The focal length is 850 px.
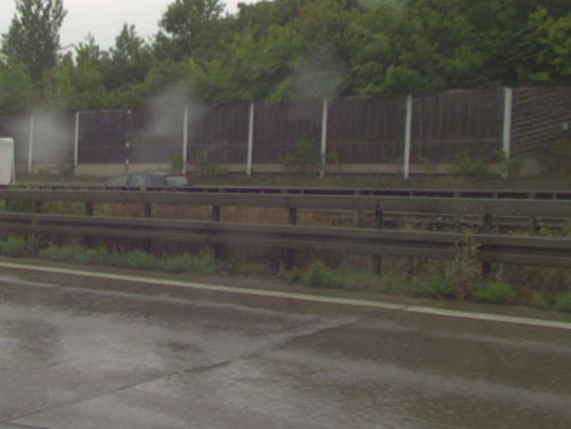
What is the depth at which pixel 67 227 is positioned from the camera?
548 inches

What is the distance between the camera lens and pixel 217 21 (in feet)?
165

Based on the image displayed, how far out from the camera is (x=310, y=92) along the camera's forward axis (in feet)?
131

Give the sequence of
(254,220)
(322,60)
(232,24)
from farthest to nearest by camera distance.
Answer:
(232,24), (322,60), (254,220)

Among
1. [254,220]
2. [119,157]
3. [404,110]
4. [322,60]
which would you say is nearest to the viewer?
[254,220]

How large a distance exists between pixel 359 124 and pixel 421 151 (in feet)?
10.1

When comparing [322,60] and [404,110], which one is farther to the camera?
[322,60]

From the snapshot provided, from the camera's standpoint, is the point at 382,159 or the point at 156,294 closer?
the point at 156,294

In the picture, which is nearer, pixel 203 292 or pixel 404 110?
pixel 203 292

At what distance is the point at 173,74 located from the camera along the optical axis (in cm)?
4449

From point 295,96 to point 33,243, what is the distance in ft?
88.4

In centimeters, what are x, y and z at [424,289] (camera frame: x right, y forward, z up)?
(153, 1034, -83)

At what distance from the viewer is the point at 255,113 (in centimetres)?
4174

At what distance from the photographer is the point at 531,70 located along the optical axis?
36.0 metres

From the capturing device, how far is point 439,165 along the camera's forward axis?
37.3 meters

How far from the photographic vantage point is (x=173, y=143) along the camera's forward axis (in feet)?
146

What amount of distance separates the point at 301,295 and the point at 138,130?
35366 millimetres

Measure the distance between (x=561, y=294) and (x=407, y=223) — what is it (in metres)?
2.62

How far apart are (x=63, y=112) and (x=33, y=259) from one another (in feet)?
120

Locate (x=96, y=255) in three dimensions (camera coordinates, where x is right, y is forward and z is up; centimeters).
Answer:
(-297, 1317, -64)

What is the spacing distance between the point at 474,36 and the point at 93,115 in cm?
2123

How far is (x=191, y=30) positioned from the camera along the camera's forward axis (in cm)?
5663

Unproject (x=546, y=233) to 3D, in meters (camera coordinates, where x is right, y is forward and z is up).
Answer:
(3.19, 11.54, -0.21)
